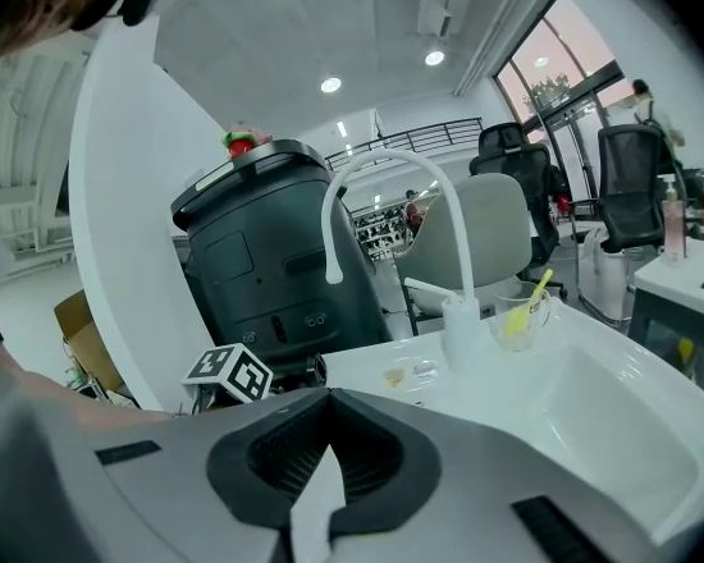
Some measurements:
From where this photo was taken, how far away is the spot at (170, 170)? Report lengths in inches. Roughly 51.8 inches
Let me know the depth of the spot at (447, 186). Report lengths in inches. Roughly 9.3 inches
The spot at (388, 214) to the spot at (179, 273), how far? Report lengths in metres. Roughly 5.741 metres
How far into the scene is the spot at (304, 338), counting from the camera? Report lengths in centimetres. Roughly 53.5 centimetres
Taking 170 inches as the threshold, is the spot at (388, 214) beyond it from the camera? Yes
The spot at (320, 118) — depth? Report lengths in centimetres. Roughly 462.4 centimetres
